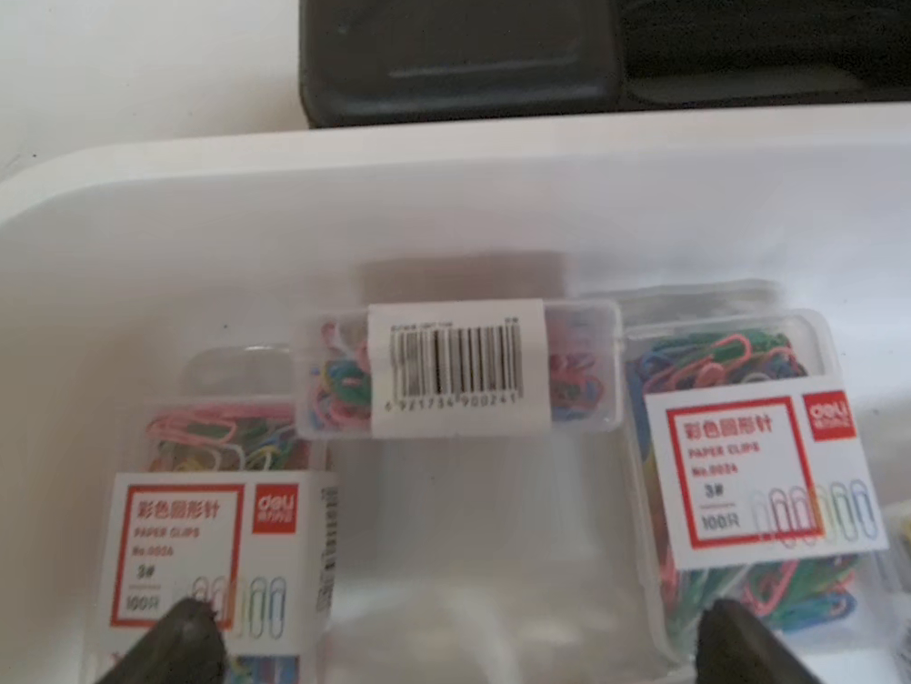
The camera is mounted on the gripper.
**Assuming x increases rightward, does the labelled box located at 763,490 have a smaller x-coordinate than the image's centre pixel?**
no

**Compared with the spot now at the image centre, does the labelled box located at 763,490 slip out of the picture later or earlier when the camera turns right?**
later

